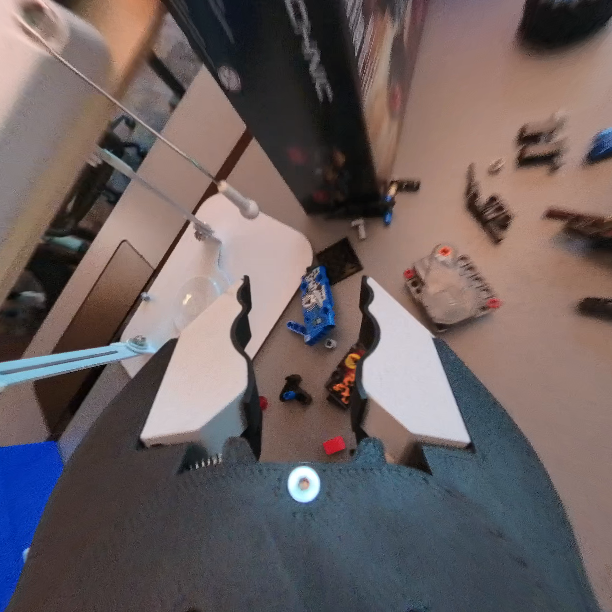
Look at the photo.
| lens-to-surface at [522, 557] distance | 1.7 inches |
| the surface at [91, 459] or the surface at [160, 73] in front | The surface at [91, 459] |
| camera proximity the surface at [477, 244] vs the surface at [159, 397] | The surface at [159, 397] |
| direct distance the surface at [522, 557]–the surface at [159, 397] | 3.3 inches |
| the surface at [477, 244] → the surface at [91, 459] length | 8.6 inches |
